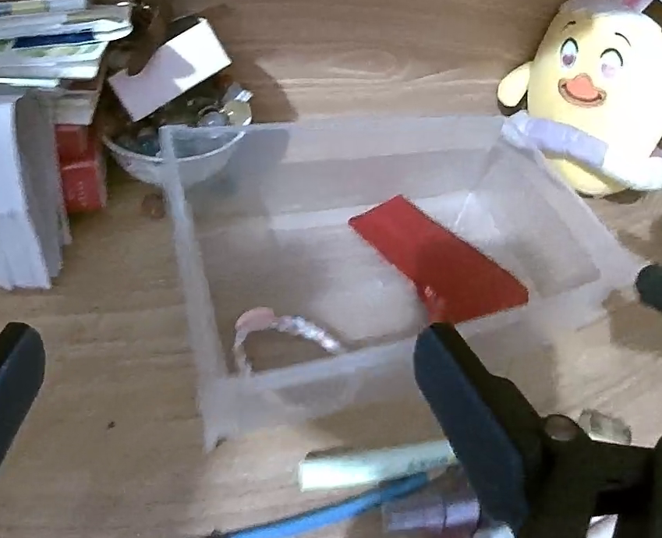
Measured from the camera, the bench at (90, 440) is 0.209 m away.
The bench at (90, 440) and the spot at pixel (362, 125) are 0.244 m apart.
Relative to the camera, the spot at pixel (316, 132) sits at a depth of 0.289 m.
The distance from the camera to the spot at pixel (362, 125) is 0.298 m.
The spot at pixel (561, 234) is at a depth of 0.311 m.
The 3D distance between the spot at pixel (561, 234) and the spot at pixel (8, 299) comes to 0.365 m.
The estimated distance from the spot at pixel (316, 132) to the spot at pixel (374, 16) is 0.148 m.
